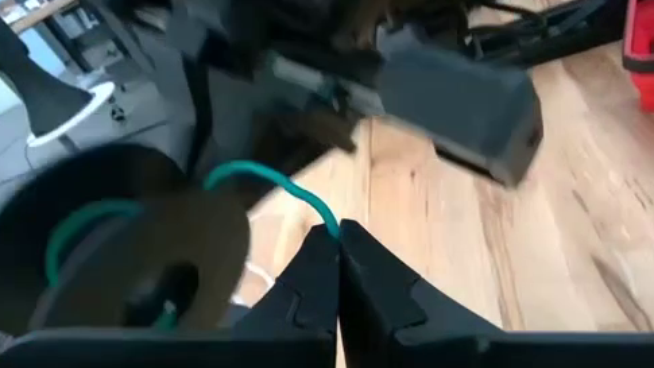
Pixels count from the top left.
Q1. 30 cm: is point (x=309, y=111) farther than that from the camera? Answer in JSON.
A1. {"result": false}

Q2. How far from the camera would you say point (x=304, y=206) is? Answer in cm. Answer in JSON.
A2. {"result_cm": 42.5}

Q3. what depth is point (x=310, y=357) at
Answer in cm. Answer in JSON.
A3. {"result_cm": 3.5}

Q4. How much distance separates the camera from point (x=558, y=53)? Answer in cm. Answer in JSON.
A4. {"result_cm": 42.3}

